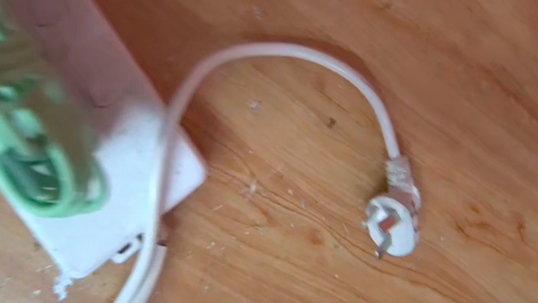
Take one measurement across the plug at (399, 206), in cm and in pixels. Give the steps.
Actual size ≈ 2.8 cm
Edge pixels: (368, 205), (419, 208)
Size in pixels = √((419 − 368)² + (208 − 205)²) = 51 px
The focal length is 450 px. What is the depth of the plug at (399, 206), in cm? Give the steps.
Distance = focal length × actual size ÷ size in pixels = 450 × 2.8 ÷ 51 = 24.7 cm
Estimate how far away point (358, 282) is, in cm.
26.4
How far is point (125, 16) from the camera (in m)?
0.234
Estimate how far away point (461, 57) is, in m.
0.281
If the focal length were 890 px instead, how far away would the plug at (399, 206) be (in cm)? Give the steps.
Distance = focal length × actual size ÷ size in pixels = 890 × 2.8 ÷ 51 = 48.9 cm
